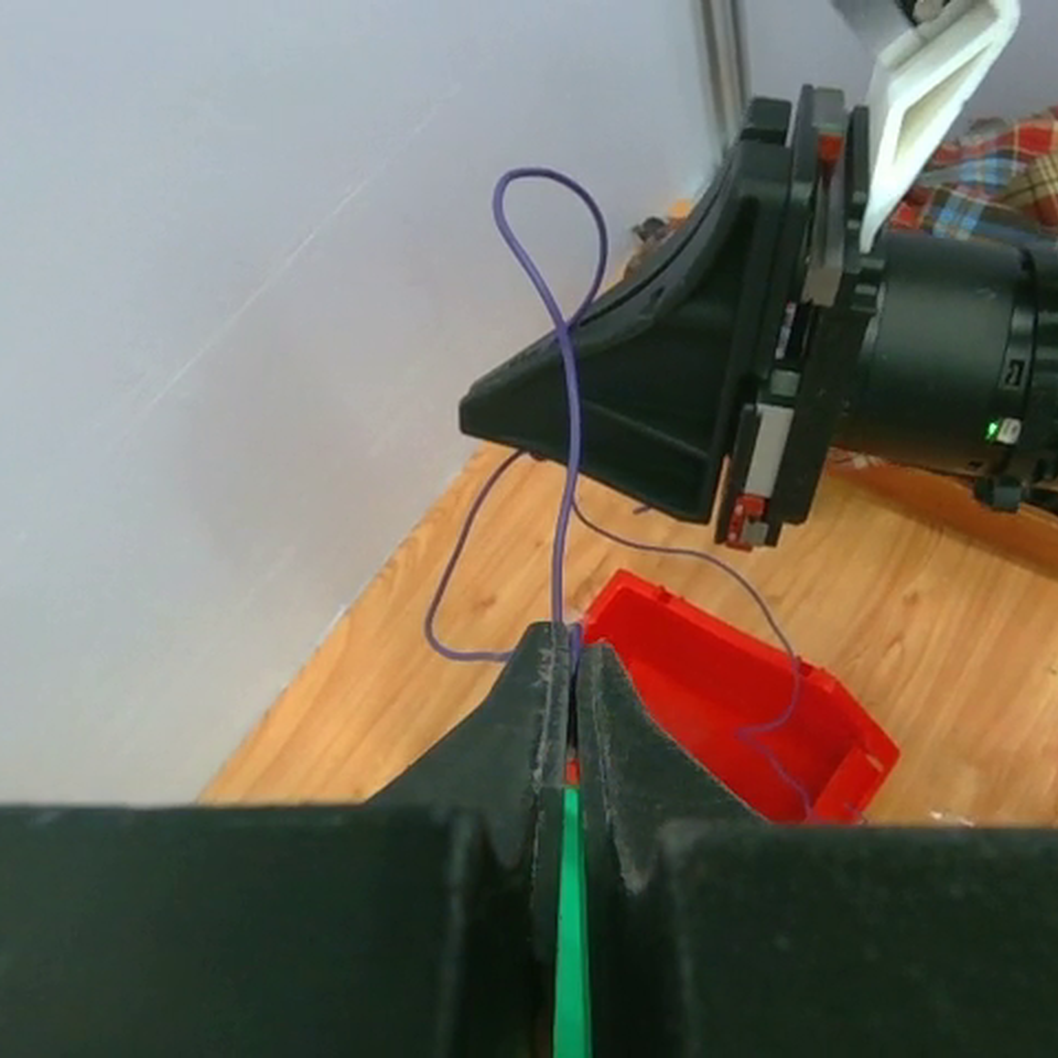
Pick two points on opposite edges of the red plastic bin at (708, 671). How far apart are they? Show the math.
Physical span ~ 18.3 cm
Edges: (602, 590), (867, 802)
Span in the image = sqrt((867 - 602)**2 + (802 - 590)**2) = 339 px
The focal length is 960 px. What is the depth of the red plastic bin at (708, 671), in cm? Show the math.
Depth = focal length * physical span / span in the image = 960 * 18.3 / 339 = 51.8 cm
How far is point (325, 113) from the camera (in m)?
0.506
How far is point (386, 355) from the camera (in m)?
0.616
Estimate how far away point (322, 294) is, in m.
0.553
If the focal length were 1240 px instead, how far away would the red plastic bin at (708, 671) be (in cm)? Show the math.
Depth = focal length * physical span / span in the image = 1240 * 18.3 / 339 = 66.9 cm
